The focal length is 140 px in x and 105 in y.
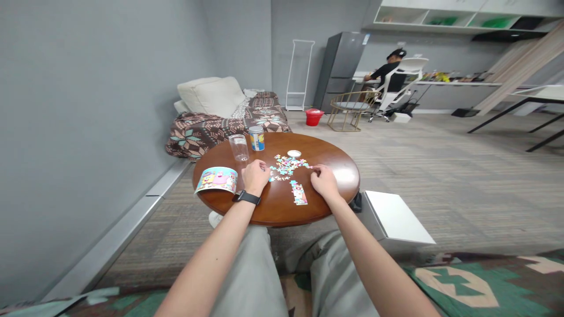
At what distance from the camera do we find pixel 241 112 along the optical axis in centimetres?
167.8

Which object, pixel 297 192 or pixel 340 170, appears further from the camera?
pixel 340 170

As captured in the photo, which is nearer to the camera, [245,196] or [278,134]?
[245,196]

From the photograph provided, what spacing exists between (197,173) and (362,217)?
104.4cm

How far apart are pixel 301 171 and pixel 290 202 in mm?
151

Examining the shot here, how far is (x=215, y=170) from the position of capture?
1.341 feet

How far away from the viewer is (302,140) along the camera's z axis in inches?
25.86

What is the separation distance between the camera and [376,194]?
2.995ft

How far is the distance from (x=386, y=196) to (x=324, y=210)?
827 mm

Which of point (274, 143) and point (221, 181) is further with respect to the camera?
point (274, 143)

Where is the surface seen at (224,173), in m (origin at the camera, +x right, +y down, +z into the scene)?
(-0.160, 0.055, 0.401)

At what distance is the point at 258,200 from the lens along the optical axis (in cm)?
33.3

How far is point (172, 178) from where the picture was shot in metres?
1.121

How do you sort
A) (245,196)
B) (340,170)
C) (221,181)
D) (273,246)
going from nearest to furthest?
(245,196) → (221,181) → (340,170) → (273,246)

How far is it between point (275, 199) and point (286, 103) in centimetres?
338.7

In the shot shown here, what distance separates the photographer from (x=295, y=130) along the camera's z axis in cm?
224.0

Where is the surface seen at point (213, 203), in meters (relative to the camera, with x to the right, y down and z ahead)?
(-0.169, 0.151, 0.352)

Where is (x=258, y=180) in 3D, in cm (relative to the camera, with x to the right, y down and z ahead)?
(-5.6, 7.5, 36.7)

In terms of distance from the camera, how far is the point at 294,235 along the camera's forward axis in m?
0.785

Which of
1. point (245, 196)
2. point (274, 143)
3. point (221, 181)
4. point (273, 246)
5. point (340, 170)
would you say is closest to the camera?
point (245, 196)

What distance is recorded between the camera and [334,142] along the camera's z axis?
1892 millimetres

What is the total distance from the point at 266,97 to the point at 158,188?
2.435 meters

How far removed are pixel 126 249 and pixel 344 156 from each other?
1.259 metres
